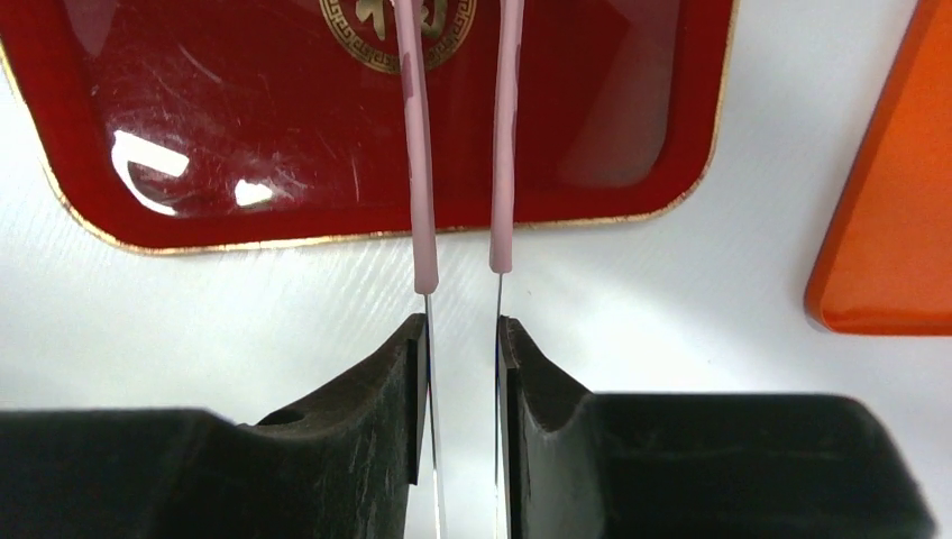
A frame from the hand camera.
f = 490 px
**Question:** Which half of a non-mirrored copy of this photo contains the part of the red tray located at (216, 107), left or right?
**Answer:** Left.

**Question:** In a selfie-style mirrored version of this photo, is the orange divided box located at (880, 281) on the right side?
**Answer:** No.

**Question:** To find the red tray located at (216, 107) in a copy of this photo rotated 180 degrees, should you look on the right or left?
**Answer:** Right.

